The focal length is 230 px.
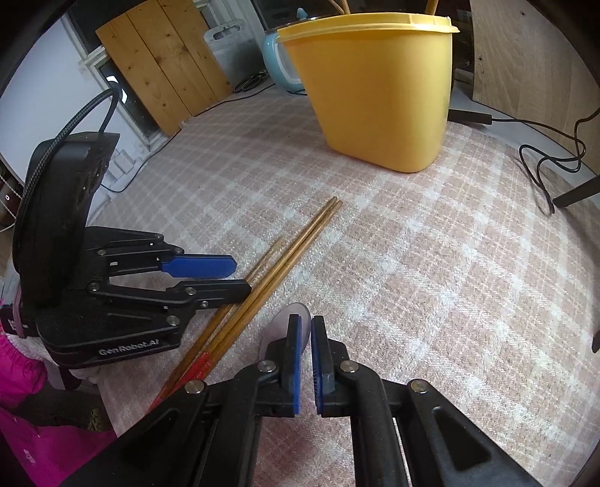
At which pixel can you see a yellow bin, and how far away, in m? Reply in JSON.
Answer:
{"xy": [379, 94], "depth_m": 0.127}

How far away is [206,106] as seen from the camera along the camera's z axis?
1.663 feet

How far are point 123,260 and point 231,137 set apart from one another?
0.937ft

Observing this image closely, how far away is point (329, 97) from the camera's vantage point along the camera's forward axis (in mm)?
160

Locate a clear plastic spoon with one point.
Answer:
[279,326]

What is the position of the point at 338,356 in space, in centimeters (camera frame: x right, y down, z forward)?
(1.5, 3.9, 8.8)

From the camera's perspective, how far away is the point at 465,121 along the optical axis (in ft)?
0.666

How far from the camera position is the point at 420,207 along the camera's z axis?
0.165 m

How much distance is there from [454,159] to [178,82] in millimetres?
649

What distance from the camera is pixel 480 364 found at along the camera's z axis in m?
0.099

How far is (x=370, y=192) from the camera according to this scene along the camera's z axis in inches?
7.33

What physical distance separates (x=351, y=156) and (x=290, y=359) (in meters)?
0.203

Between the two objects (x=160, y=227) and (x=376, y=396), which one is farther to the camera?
(x=160, y=227)

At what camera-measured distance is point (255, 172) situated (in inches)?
9.84

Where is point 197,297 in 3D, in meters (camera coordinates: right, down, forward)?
(-0.064, 0.023, 0.129)

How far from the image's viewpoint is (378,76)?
0.112 meters

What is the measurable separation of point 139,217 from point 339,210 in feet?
1.049

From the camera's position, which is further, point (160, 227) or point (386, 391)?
point (160, 227)

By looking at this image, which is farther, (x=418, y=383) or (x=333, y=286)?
(x=333, y=286)
